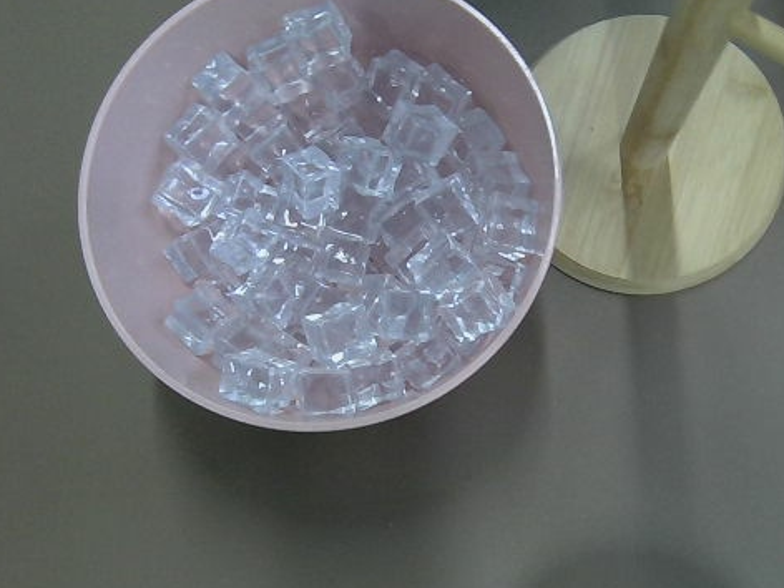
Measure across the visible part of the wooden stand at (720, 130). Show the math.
Real span ≈ 12.6 cm
Opposite edges: (653, 16), (771, 218)
Span in the image = √((771 − 653)² + (218 − 16)²) = 234 px
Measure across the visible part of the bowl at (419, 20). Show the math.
Real span ≈ 19.7 cm
Opposite edges: (78, 207), (558, 207)
Span in the image = 558 − 78 = 480 px
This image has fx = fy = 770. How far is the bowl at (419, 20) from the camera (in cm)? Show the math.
Depth = focal length × real span / span in the image = 770 × 19.7 / 480 = 31.6 cm
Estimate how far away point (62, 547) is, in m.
0.398
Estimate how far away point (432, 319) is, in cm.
33.8
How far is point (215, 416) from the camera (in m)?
0.403
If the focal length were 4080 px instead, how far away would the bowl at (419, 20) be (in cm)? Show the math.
Depth = focal length × real span / span in the image = 4080 × 19.7 / 480 = 167.4 cm
